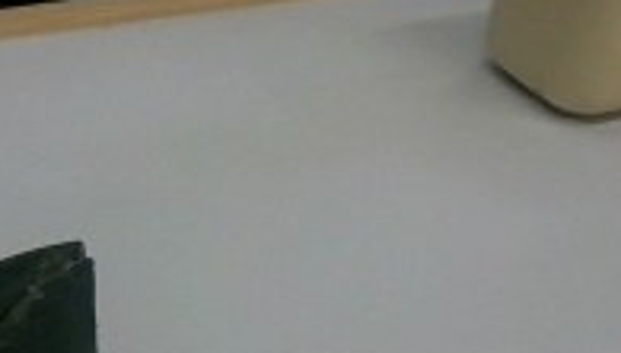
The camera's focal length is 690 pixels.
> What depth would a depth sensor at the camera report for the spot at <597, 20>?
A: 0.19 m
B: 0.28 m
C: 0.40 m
B: 0.28 m
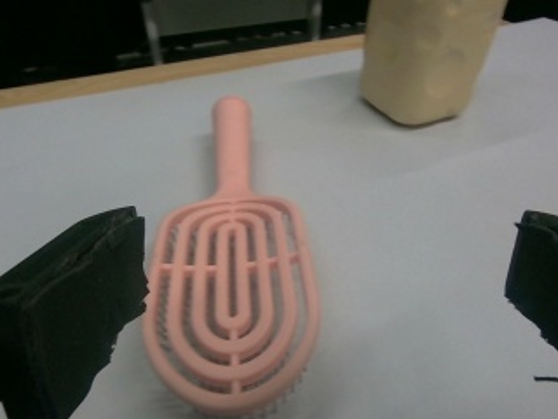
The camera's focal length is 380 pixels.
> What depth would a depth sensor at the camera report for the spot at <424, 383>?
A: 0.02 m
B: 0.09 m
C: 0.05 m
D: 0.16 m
D: 0.16 m
